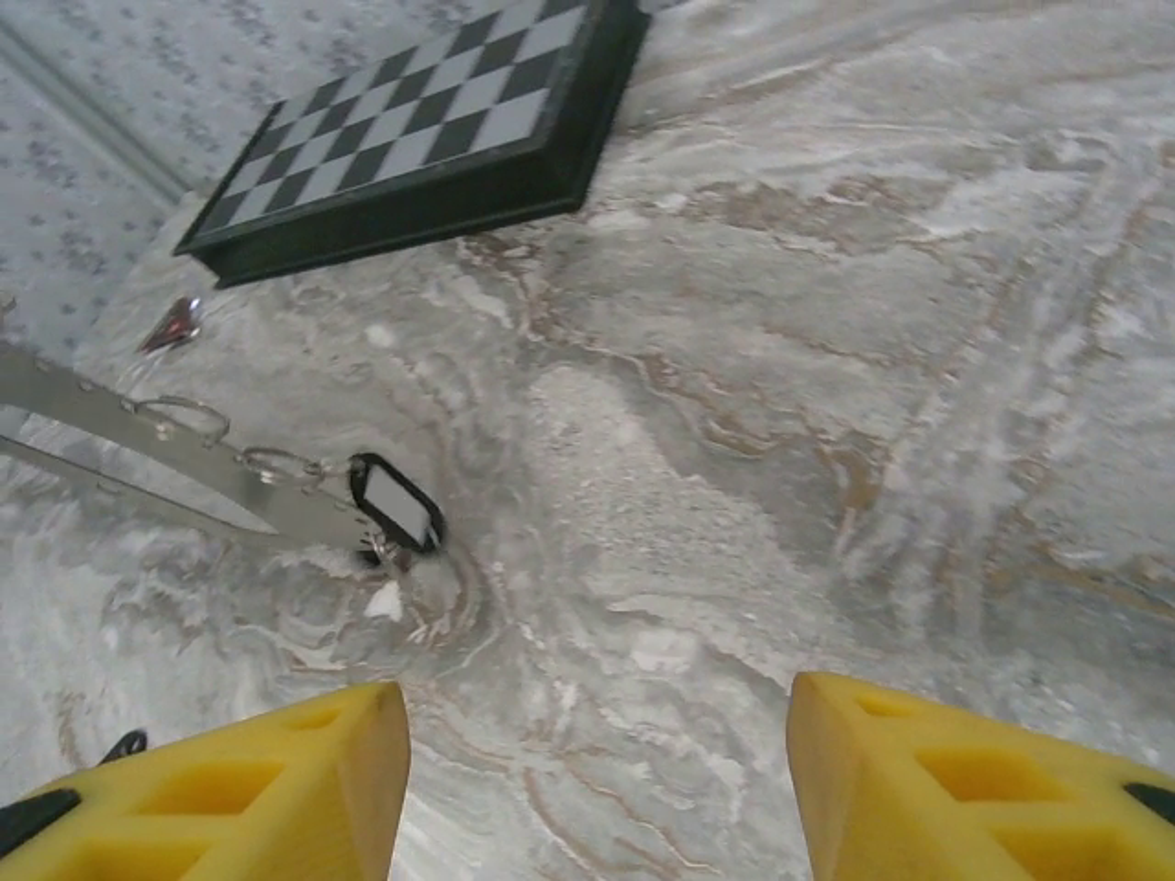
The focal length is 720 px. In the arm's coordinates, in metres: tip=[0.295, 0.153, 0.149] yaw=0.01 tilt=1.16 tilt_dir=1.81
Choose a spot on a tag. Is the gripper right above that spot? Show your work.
Tag: pixel (401, 509)
Spot straight below the gripper: (840, 847)
Offset right in the image ~ -0.144 m
Offset up in the image ~ 0.132 m
Image right, in the arm's axes = (cos(yaw), sin(yaw)) = (cos(0.01), sin(0.01)) = (1.000, 0.010)
Image up, in the arm's axes = (-sin(yaw), cos(yaw)) = (-0.010, 1.000)
Move = offset right * image right + offset up * image up = -0.144 * (1.000, 0.010) + 0.132 * (-0.010, 1.000) = (-0.145, 0.131) m
Target = tip + move = (0.295, 0.153) + (-0.145, 0.131) = (0.150, 0.284) m
Distance to move = sqrt((-0.145)**2 + 0.131**2) = 0.195 m
Lined up (within 0.02 m)? 0.195 >= 0.02, so no
